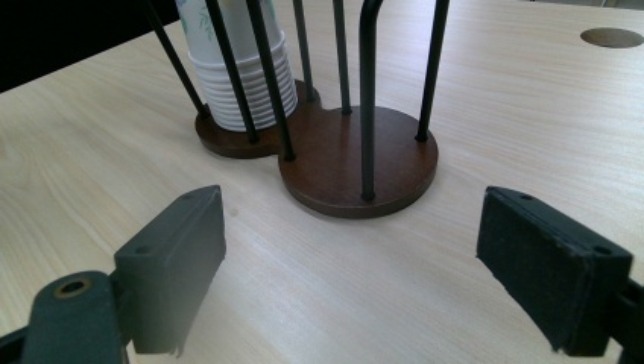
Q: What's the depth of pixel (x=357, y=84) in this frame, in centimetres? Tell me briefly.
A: From the lens, pixel (x=357, y=84) is about 31.1 cm away.
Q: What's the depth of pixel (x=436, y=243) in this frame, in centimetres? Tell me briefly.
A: From the lens, pixel (x=436, y=243) is about 17.8 cm away.
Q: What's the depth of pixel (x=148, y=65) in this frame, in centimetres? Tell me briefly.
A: From the lens, pixel (x=148, y=65) is about 40.6 cm away.
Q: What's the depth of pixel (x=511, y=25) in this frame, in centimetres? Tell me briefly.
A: From the lens, pixel (x=511, y=25) is about 36.5 cm away.
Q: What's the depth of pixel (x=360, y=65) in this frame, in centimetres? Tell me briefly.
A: From the lens, pixel (x=360, y=65) is about 13.2 cm away.
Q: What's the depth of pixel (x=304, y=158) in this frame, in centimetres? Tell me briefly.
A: From the lens, pixel (x=304, y=158) is about 22.4 cm away.
